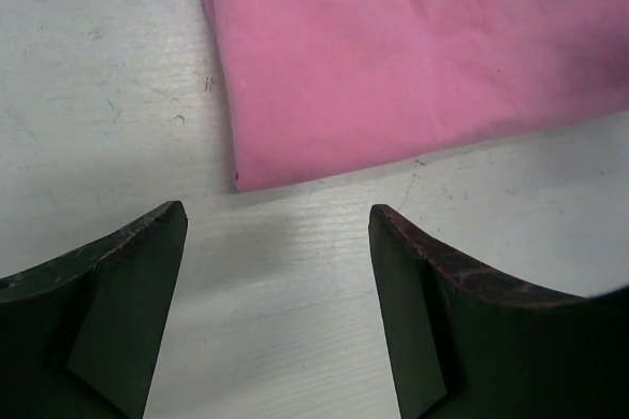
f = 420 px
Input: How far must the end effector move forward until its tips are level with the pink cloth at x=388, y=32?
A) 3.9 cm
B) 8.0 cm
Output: B
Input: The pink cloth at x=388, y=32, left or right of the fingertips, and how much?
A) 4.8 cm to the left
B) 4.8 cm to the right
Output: B
